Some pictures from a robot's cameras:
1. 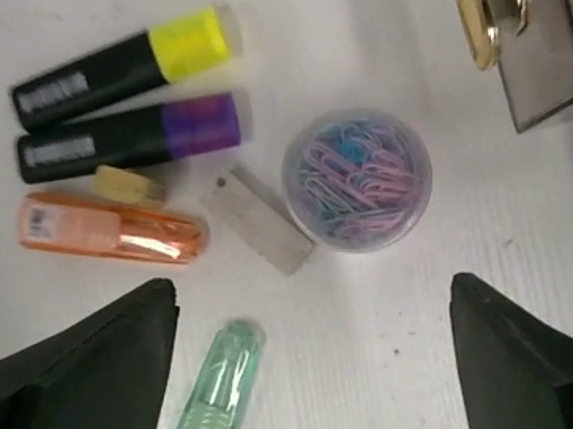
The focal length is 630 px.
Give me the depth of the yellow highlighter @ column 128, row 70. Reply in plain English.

It's 0.292 meters away.

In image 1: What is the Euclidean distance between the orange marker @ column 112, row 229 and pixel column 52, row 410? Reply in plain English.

Roughly 0.210 meters in a straight line.

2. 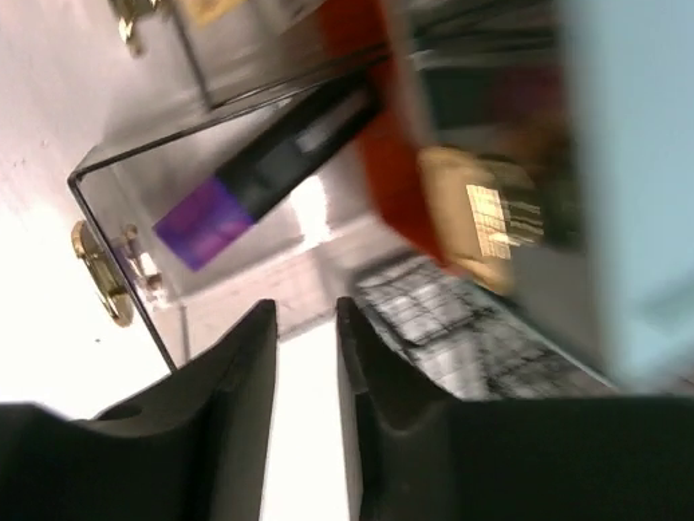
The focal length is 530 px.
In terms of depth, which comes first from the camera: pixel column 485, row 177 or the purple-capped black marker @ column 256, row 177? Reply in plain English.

Pixel column 485, row 177, it seems.

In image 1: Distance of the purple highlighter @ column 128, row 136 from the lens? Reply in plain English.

Depth: 0.290 meters.

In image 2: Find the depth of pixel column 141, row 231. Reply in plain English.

0.218 meters from the camera.

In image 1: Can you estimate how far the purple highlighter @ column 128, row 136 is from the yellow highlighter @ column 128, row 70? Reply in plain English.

The distance is about 0.031 meters.

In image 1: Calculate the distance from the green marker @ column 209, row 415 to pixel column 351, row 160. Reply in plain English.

Around 0.133 meters, point to point.

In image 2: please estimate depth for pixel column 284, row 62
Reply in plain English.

About 0.214 meters.

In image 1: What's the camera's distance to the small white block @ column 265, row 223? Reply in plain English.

0.288 meters, roughly.

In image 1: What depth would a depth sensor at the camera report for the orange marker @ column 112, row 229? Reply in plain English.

Somewhere near 0.292 meters.

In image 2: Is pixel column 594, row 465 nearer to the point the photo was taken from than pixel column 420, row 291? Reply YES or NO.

YES

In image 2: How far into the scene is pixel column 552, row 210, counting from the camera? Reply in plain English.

I'd estimate 0.119 meters.

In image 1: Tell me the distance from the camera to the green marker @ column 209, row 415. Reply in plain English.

About 0.286 meters from the camera.

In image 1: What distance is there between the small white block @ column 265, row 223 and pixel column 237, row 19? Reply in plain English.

My estimate is 0.100 meters.

